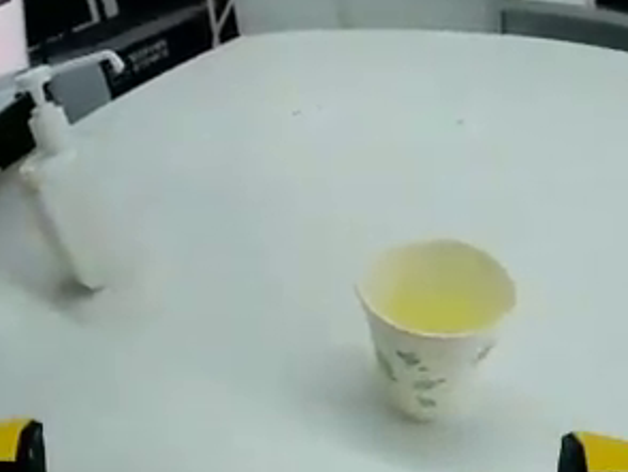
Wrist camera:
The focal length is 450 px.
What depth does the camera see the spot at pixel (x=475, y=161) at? 47.5 centimetres.
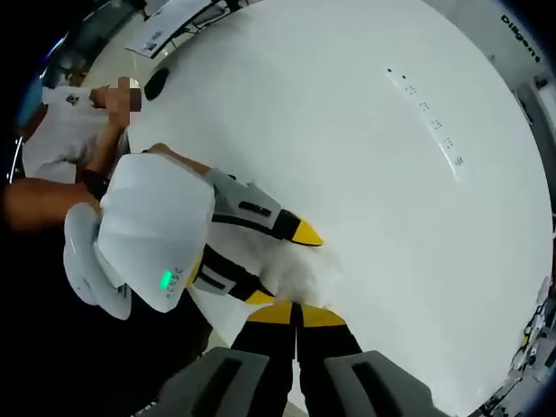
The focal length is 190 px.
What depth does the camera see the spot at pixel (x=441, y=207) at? 25.5 centimetres.
